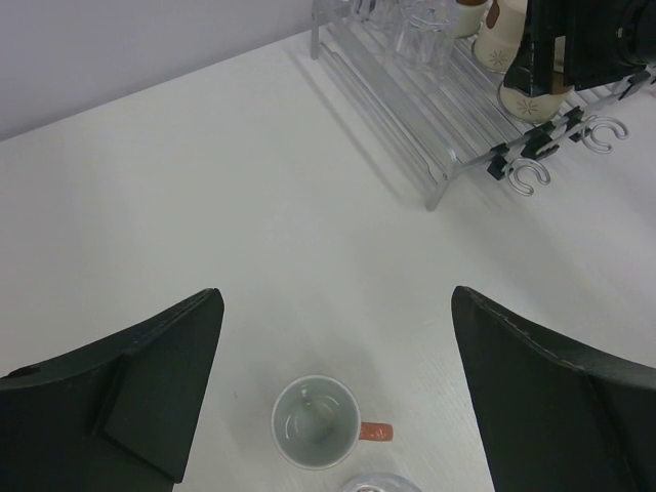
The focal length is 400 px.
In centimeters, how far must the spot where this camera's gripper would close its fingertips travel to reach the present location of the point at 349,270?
29.9

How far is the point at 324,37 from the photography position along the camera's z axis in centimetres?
60.5

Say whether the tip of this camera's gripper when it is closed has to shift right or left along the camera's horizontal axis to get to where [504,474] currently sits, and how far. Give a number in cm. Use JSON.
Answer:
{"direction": "right", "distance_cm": 4.4}

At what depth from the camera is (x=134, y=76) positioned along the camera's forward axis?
20.84 inches

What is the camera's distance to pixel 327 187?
1.617ft

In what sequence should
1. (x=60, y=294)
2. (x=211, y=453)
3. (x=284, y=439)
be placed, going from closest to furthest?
(x=284, y=439) < (x=211, y=453) < (x=60, y=294)

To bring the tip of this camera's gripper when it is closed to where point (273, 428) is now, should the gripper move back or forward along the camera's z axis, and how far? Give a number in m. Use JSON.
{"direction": "forward", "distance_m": 0.148}

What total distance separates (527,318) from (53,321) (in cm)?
50.2

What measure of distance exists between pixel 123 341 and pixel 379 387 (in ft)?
1.113

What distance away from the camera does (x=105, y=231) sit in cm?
45.5

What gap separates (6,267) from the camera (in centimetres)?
43.3

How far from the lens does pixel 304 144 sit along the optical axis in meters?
0.519

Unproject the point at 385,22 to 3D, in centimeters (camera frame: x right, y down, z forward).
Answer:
(8.1, -34.4, 60.8)

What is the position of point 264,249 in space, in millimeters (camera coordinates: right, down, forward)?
(-77, 3, 454)

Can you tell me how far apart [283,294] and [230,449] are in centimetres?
15.6

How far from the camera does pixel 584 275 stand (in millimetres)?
457

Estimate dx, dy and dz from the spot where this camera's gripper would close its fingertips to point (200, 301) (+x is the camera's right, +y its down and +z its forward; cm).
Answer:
(-4.4, -0.1, -2.1)

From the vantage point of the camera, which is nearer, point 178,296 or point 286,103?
point 178,296

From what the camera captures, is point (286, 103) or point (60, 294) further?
point (286, 103)

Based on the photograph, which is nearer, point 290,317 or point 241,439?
point 241,439

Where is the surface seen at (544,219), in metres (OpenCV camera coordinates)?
(0.259, -0.033, 0.487)

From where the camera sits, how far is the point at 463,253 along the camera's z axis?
0.463 meters

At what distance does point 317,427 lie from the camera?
37.4 centimetres

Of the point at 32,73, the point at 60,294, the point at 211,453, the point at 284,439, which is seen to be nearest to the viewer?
the point at 284,439

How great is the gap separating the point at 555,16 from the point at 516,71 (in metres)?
0.076

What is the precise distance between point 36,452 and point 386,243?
0.418 metres

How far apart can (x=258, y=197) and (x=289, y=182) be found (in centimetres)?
4.2
